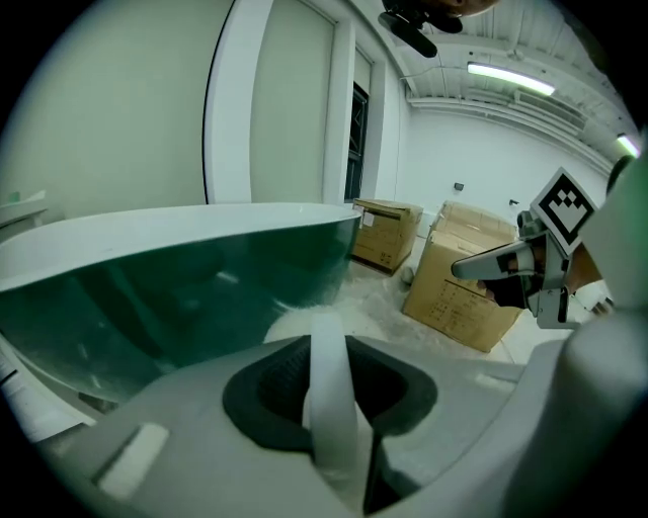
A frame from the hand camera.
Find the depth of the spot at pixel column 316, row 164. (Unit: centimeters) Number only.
118.6
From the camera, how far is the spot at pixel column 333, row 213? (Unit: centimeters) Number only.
82.2
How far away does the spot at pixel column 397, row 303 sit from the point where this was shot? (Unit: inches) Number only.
34.7
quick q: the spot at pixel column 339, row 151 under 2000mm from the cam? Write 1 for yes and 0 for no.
1
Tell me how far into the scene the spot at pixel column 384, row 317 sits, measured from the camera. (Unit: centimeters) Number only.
77.7
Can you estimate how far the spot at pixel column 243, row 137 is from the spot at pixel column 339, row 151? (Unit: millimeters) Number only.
817
